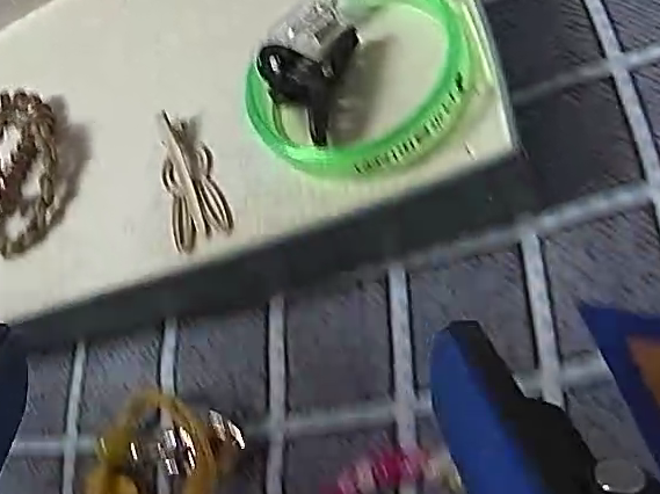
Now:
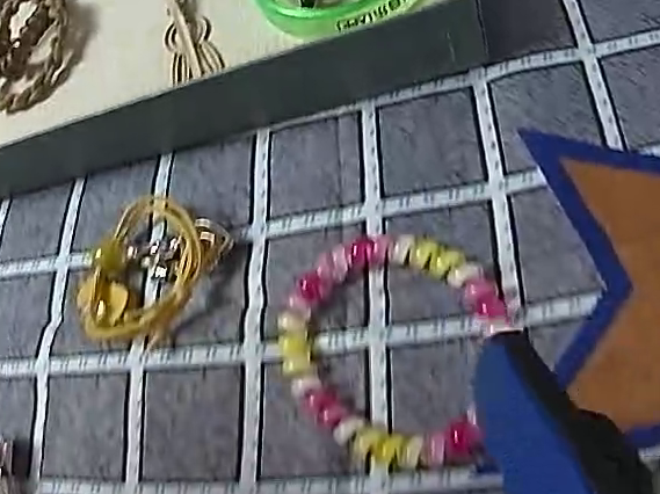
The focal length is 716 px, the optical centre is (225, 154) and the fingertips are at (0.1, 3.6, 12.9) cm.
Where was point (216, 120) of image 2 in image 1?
[223, 288]
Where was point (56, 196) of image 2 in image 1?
[58, 361]
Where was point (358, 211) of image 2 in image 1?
[388, 407]
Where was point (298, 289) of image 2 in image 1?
out of view
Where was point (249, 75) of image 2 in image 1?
[258, 249]
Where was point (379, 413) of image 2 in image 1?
out of view
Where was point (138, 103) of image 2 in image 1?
[136, 282]
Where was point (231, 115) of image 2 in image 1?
[240, 283]
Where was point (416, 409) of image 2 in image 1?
out of view
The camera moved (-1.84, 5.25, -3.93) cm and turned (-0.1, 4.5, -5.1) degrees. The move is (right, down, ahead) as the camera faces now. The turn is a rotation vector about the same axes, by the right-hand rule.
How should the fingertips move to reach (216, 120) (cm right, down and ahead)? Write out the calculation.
In image 1: (223, 288)
Lens distortion: small
With the camera's turn undone = (223, 288) rotated by (0.1, -4.5, 5.1) degrees = (155, 284)
Disparity in y = 284 - 120 = 164 px
Pixels from centre = 284 - 154 = 130 px
Depth = (focal length * move down - pixels from centre * move ahead) / disparity = (716 * 5.25 - 130 * (-3.93)) / 164 = (3759 - (-510.9)) / 164 = 4269.9 / 164 = 26.0 cm
Right of the camera = (x - centre x) * depth / focal length = (216 - 225) * 26.0 / 716 = -0.3 cm
Down from the camera = (y - centre y) * depth / focal length = (120 - 154) * 26.0 / 716 = -1.2 cm
From the fingertips = (right, down, depth) - fingertips = (-0.3, -1.2, 26.0) - (0.1, 3.6, 12.9) = (-0.4, -4.8, 13.1) cm
Would the fingertips close on that exact spot? no
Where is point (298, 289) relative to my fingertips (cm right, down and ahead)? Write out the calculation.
In image 1: out of view, so can't triangulate
Depth by eye ≈ 20.6 cm
Right of the camera = (x - centre x) * depth / focal length = (298 - 225) * 20.6 / 716 = 2.1 cm
Down from the camera = (y - centre y) * depth / focal length = (289 - 154) * 20.6 / 716 = 3.9 cm
From the fingertips = (right, down, depth) - fingertips = (2.1, 3.9, 20.6) - (0.1, 3.6, 12.9) = (2.0, 0.3, 7.7) cm
Would the fingertips close on that exact spot? no
